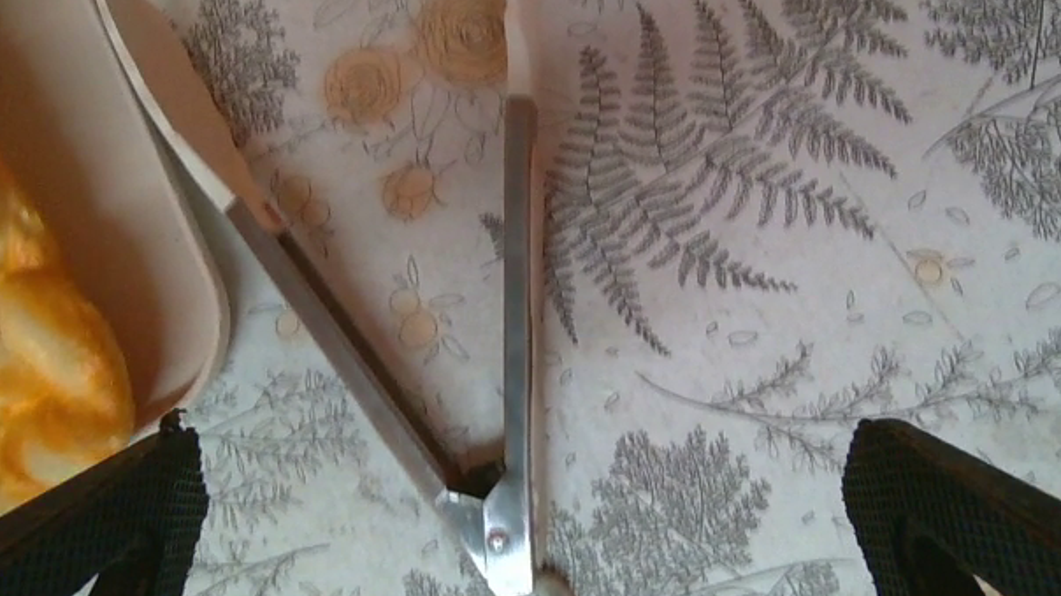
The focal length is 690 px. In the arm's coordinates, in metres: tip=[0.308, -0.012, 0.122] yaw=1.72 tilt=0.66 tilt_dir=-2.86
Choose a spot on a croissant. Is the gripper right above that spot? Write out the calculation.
Croissant: pixel (39, 384)
Spot straight below the gripper: (562, 406)
Error right in the picture ≈ -0.142 m
Error up in the picture ≈ 0.008 m
Picture right, in the arm's axes = (cos(yaw), sin(yaw)) = (cos(1.72), sin(1.72)) = (-0.149, 0.989)
Picture up, in the arm's axes = (-sin(yaw), cos(yaw)) = (-0.989, -0.149)
Move = error right * picture right + error up * picture up = -0.142 * (-0.149, 0.989) + 0.008 * (-0.989, -0.149) = (0.013, -0.142) m
Target = tip + move = (0.308, -0.012) + (0.013, -0.142) = (0.321, -0.154) m
Distance to move = sqrt(0.013^2 + (-0.142)^2) = 0.143 m
Lined up (within 0.02 m)? 0.143 >= 0.02, so no
